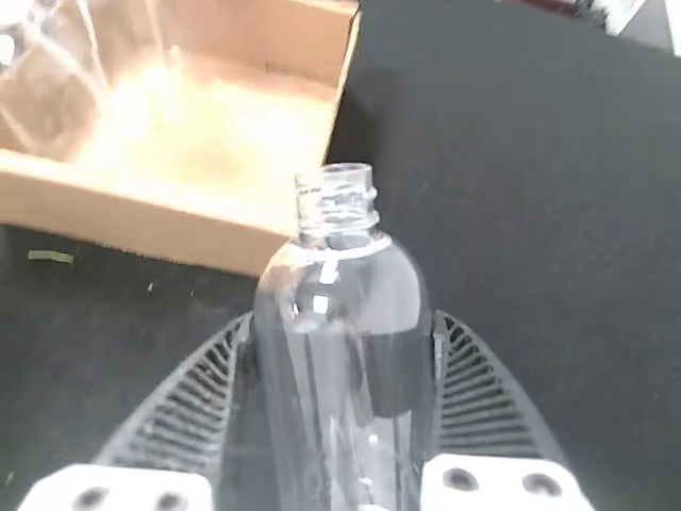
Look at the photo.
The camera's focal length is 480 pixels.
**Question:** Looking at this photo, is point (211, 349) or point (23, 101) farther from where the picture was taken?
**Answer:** The farther one is point (23, 101).

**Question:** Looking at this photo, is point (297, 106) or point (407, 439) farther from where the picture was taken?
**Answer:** The farther one is point (297, 106).

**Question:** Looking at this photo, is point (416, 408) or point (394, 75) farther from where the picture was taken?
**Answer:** The farther one is point (394, 75).

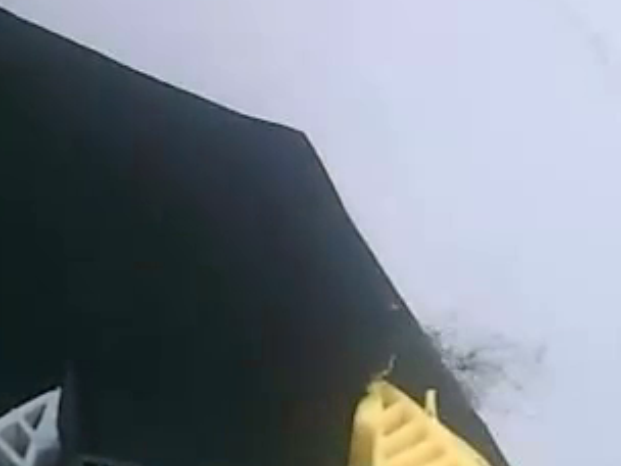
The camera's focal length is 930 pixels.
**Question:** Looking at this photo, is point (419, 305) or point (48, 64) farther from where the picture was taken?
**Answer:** The farther one is point (419, 305).

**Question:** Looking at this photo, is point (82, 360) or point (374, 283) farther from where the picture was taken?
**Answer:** The farther one is point (374, 283).

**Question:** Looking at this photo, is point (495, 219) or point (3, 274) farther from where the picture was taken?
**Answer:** The farther one is point (495, 219).

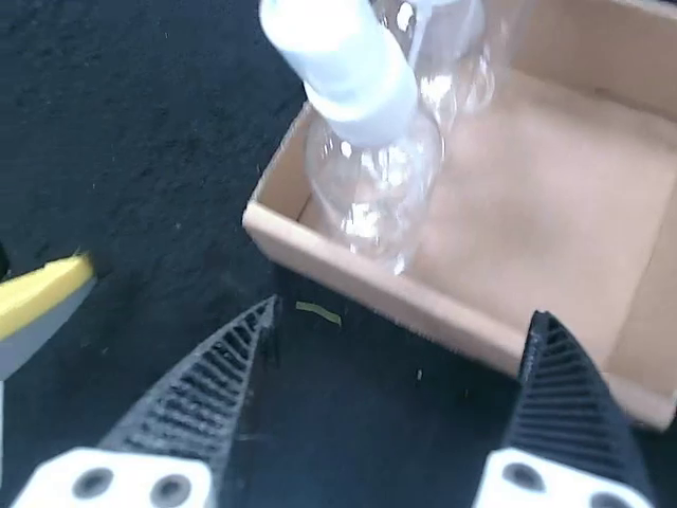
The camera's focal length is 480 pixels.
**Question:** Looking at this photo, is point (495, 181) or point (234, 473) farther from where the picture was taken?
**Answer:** The farther one is point (495, 181).

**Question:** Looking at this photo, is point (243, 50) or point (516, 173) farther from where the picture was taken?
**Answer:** The farther one is point (243, 50).

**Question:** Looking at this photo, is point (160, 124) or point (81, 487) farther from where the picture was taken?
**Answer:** The farther one is point (160, 124).

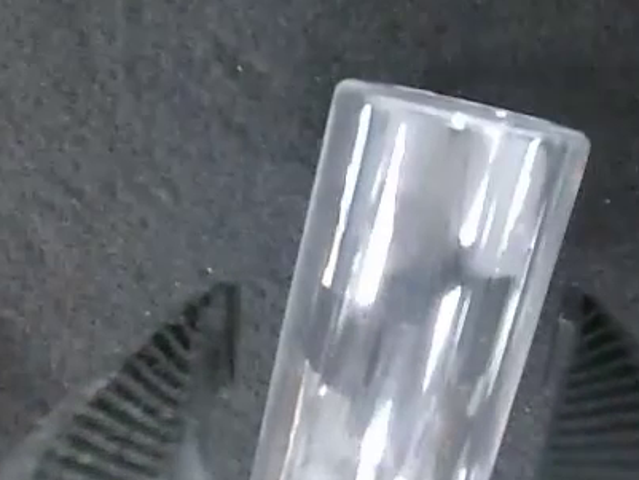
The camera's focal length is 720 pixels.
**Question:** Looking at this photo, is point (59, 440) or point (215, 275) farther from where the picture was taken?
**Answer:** The farther one is point (215, 275).

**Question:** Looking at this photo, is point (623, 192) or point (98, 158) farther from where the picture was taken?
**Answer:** The farther one is point (98, 158).

